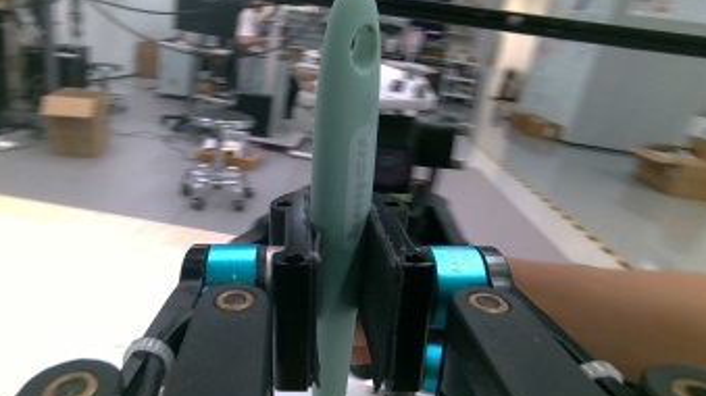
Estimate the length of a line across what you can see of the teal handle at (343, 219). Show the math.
Real span ≈ 1.1 cm
Edge pixels: (311, 218), (365, 221)
Span in the image = sqrt((365 - 311)^2 + (221 - 218)^2) = 54 px
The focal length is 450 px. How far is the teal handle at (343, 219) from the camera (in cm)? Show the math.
Depth = focal length * real span / span in the image = 450 * 1.1 / 54 = 9.2 cm
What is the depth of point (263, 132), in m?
3.50
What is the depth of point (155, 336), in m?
0.07
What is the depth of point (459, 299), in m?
0.07
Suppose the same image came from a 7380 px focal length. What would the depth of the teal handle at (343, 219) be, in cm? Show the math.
Depth = focal length * real span / span in the image = 7380 * 1.1 / 54 = 150.3 cm
